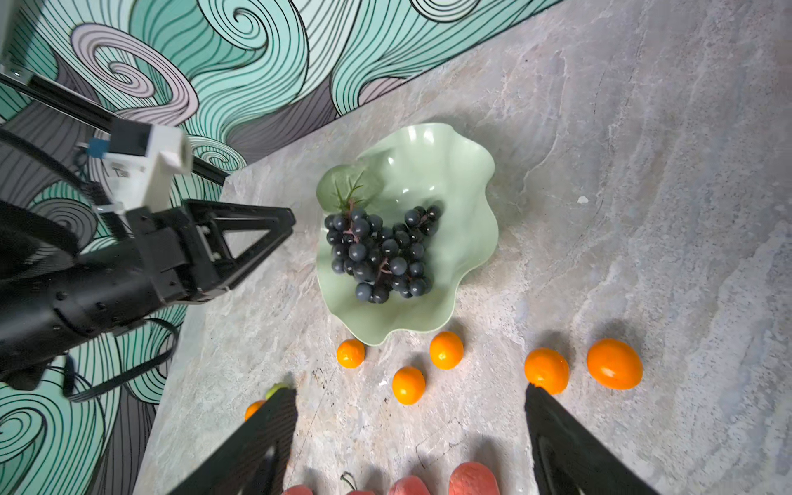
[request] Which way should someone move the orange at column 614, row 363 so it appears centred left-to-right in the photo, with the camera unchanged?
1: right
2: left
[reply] 2
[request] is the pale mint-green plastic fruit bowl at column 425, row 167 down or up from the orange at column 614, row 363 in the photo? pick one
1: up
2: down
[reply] 1
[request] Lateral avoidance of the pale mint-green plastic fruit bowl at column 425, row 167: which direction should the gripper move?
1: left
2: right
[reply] 1
